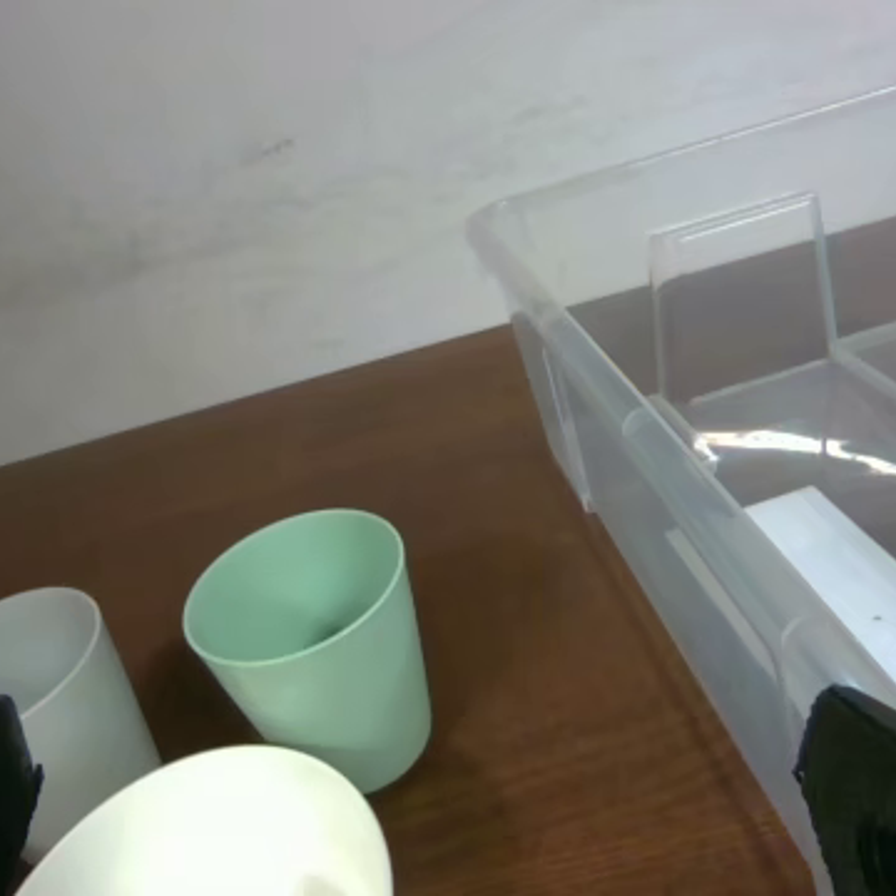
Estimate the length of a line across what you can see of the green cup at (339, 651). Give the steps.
Real span ≈ 6.6 cm
Endpoints: (212, 673), (416, 638)
Apparent span = √((416 - 212)² + (673 - 638)²) = 207 px
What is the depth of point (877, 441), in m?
0.385
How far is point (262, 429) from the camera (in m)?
0.582
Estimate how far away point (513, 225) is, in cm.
39.9
